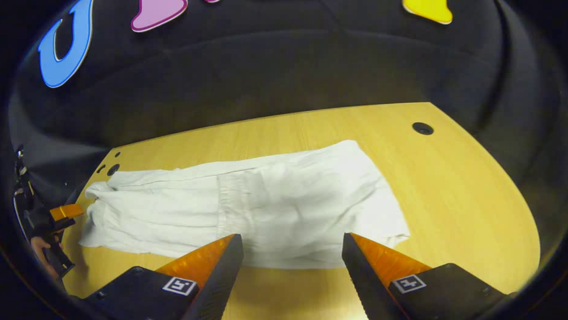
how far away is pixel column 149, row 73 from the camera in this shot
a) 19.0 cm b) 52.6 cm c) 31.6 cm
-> c) 31.6 cm
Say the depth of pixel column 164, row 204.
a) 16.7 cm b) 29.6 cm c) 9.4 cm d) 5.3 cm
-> b) 29.6 cm
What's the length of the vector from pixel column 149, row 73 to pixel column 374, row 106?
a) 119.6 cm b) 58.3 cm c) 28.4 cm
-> b) 58.3 cm
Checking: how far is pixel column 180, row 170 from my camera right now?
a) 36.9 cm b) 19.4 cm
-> a) 36.9 cm
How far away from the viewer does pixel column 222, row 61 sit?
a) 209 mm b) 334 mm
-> b) 334 mm
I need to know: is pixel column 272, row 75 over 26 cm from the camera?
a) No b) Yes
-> b) Yes
